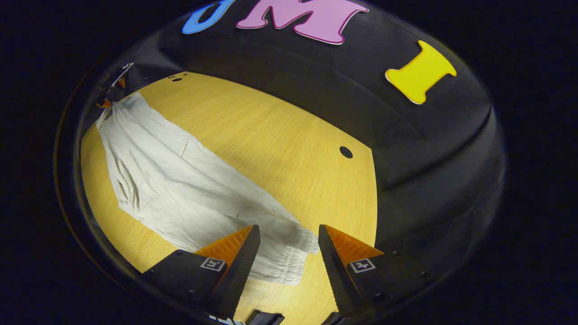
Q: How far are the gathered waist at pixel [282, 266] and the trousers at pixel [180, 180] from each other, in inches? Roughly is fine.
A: 10
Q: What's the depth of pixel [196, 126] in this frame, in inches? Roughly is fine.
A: 13
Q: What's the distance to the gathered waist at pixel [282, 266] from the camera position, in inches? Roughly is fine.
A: 7
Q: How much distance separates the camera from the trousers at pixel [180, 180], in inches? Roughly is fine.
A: 8
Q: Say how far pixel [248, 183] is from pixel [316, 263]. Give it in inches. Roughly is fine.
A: 9
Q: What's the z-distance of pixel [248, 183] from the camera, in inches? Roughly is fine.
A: 10
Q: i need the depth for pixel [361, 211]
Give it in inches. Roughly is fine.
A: 14
